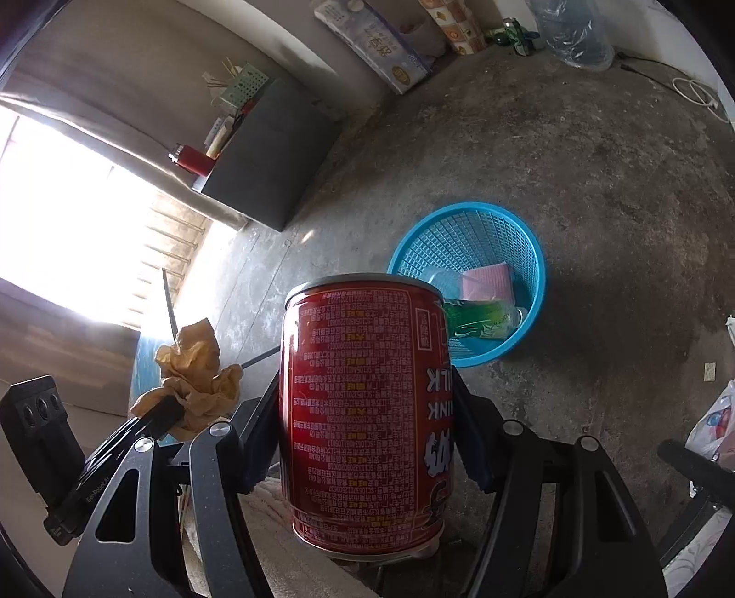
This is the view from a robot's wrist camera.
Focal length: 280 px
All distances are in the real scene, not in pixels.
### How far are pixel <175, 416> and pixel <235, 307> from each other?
121.4 centimetres

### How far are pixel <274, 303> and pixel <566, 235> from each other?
97.0 centimetres

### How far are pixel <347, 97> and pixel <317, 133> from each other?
22.0 centimetres

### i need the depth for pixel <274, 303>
104.3 centimetres

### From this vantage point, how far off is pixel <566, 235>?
47.4 centimetres

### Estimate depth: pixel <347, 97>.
100.1 centimetres

